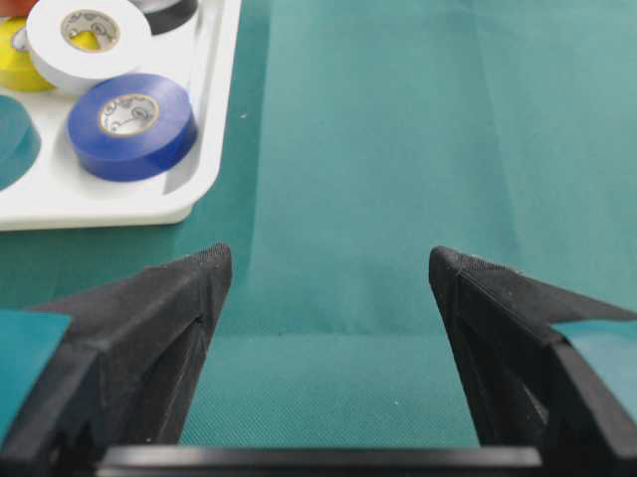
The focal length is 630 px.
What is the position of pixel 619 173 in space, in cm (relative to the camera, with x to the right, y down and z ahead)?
(17.5, -3.4, 35.4)

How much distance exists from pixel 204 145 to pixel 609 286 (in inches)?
8.51

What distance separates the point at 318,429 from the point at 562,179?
0.197m

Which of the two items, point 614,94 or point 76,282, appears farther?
point 614,94

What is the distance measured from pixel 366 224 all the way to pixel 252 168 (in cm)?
8.0

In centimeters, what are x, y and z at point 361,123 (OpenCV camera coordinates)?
(3.4, -6.9, 39.4)

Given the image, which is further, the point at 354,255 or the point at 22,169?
the point at 22,169

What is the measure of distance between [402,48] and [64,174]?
0.779 feet

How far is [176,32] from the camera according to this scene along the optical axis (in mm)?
462

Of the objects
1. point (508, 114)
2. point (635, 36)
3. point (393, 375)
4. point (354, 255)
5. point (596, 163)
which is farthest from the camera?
point (635, 36)

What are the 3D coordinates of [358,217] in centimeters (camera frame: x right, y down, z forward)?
(2.8, -1.0, 34.9)

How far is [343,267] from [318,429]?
0.284 ft

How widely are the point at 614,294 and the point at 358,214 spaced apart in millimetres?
135

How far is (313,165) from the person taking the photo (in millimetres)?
375

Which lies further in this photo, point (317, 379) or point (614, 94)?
point (614, 94)

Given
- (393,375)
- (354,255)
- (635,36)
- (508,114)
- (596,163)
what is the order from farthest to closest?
(635,36) → (508,114) → (596,163) → (354,255) → (393,375)

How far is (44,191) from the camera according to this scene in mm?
373

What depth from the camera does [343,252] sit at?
1.098 ft

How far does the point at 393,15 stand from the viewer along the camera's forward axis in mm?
458

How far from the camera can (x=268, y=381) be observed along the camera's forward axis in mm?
293

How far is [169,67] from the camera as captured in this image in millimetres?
439

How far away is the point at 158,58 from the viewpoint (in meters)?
0.446

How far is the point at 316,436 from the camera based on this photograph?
0.903 ft
